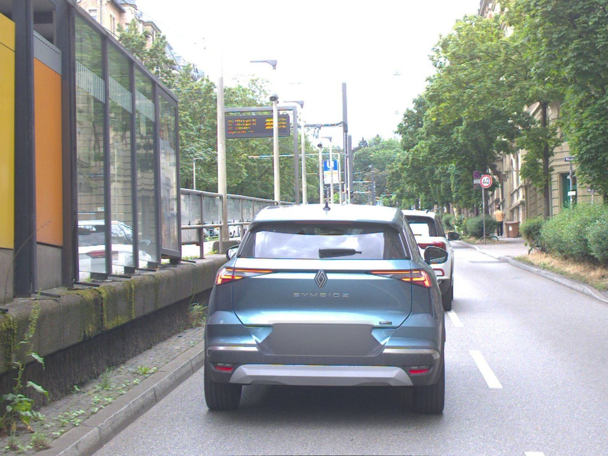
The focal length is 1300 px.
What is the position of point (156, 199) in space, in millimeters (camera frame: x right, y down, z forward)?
(-1518, -292, 13418)

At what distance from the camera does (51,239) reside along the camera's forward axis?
948 cm

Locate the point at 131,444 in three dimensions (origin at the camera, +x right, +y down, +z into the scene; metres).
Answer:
(-1.12, 1.39, 8.46)

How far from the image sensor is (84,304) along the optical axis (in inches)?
372

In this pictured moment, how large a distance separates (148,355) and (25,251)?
324 cm

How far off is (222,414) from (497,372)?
4086 millimetres

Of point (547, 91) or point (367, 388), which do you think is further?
point (547, 91)

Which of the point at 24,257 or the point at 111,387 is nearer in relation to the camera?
the point at 24,257

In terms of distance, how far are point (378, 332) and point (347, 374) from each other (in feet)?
1.12

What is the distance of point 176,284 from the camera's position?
523 inches

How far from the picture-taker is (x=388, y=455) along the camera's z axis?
8173 millimetres

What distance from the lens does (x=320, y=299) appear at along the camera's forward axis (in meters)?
8.59

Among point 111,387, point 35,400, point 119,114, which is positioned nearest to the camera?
point 35,400

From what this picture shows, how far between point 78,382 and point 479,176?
60.7 meters

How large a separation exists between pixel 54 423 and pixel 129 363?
3000 mm

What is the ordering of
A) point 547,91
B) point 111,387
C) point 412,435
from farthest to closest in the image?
point 547,91 > point 111,387 > point 412,435

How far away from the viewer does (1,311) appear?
7.92m

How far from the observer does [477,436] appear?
8.93 meters

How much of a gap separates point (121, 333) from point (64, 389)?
1.68m

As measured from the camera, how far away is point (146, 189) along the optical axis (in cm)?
1280

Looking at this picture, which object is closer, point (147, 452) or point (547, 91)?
point (147, 452)

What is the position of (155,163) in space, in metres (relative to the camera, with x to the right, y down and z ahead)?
(-1.57, -0.67, 13.82)

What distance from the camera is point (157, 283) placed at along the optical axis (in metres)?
12.2
